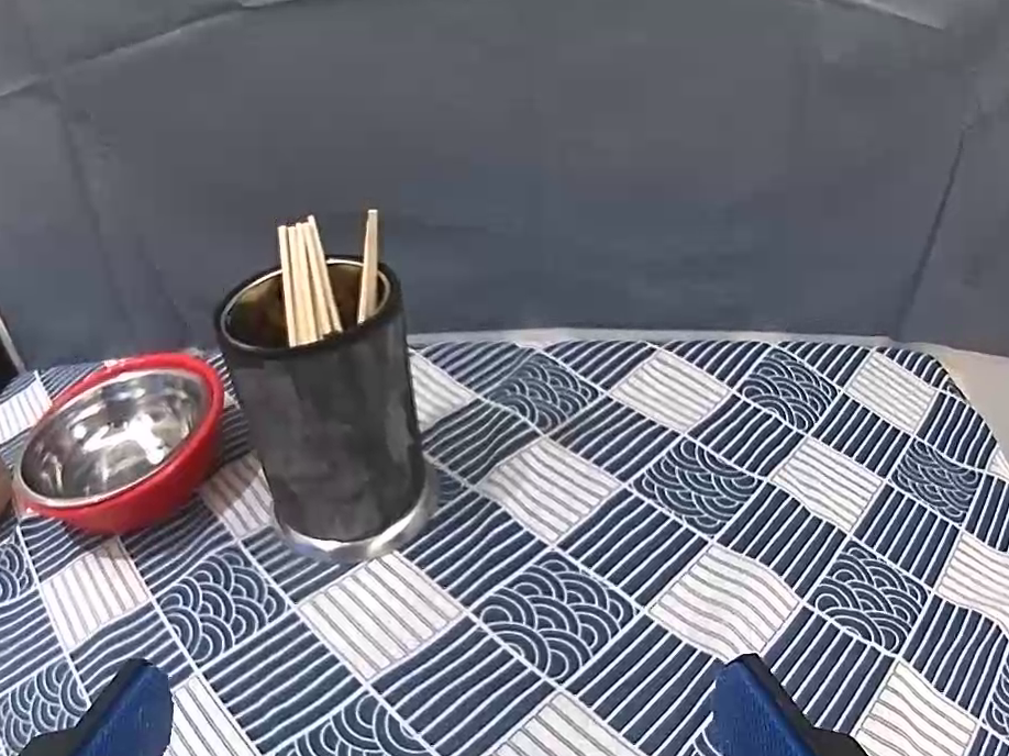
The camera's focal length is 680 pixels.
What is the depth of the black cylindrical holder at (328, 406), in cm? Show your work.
Real span ≈ 9.5 cm
Opposite edges: (248, 426), (412, 398)
Span in the image = √((412 − 248)² + (426 − 398)²) = 166 px
Distance from the camera = focal length × real span ÷ span in the image = 680 × 9.5 ÷ 166 = 38.9 cm
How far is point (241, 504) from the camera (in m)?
0.48
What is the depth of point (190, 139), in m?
0.47
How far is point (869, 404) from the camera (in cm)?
48.4
